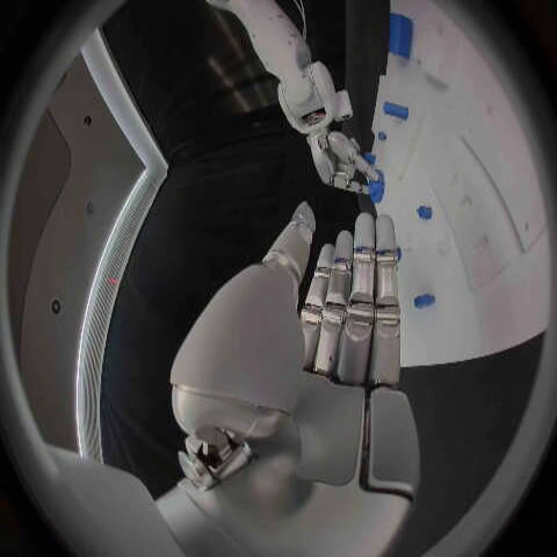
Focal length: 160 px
> How long would a straight line from point <146, 283> to point <173, 270> be, in centimeters? Roughly is fine. Tell me briefly.
25 centimetres
> So how much further back is point <237, 123> than point <173, 270>, then, in centimeters? Roughly is fine. Tell me briefly.
Point <237, 123> is farther by 25 centimetres.
> Relative to the camera, is point <146, 283> nearer than point <404, 190>? Answer yes or no.
no
> How far into the scene is point <146, 328>, counting from the camera, in centimeters? Roughly is fine. Tell me briefly.
Roughly 72 centimetres.
> Of point <160, 407> and point <176, 286>, which has the smaller depth? Tell me briefly.
Going with point <160, 407>.
> Next, the distance between point <160, 407> and point <176, 286>. I need it in centimeters. Roughly is fine. Tell me briefly.
It comes to 55 centimetres.
